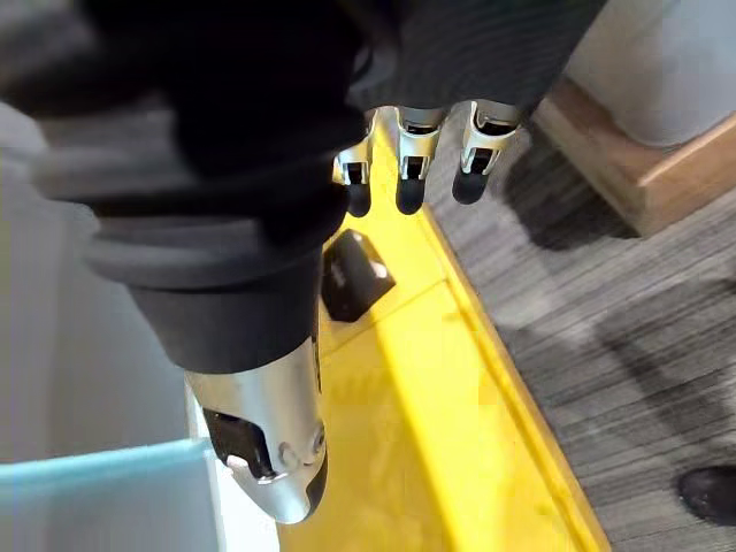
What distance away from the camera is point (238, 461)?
0.248 ft

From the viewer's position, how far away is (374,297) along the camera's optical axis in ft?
1.657

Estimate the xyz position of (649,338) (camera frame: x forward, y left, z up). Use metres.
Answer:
(0.500, -0.414, -0.071)

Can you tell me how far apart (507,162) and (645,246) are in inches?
10.89

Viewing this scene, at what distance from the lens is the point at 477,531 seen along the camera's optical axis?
1.266ft

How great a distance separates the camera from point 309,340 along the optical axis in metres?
0.070

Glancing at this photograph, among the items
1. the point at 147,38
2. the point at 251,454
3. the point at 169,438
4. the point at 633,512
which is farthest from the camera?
the point at 169,438

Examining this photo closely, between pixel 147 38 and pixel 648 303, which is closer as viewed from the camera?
pixel 147 38

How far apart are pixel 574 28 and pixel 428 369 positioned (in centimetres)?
42.8

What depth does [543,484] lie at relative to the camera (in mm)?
360

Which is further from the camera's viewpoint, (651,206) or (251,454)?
(651,206)

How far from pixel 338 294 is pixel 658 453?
1.600 feet

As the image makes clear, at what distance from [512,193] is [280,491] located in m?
0.693

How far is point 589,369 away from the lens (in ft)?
1.761

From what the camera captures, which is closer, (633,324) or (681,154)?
(681,154)

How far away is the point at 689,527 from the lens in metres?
0.437

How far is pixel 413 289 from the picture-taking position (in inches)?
19.33

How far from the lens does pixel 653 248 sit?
20.30 inches

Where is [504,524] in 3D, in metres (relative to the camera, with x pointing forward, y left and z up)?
(0.372, -0.154, -0.251)

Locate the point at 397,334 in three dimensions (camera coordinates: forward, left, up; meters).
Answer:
(0.494, -0.054, -0.064)

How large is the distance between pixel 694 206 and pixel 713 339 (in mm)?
182

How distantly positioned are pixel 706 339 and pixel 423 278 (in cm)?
38.3

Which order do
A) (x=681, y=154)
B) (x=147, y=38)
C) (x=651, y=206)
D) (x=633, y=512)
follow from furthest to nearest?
(x=633, y=512)
(x=651, y=206)
(x=681, y=154)
(x=147, y=38)
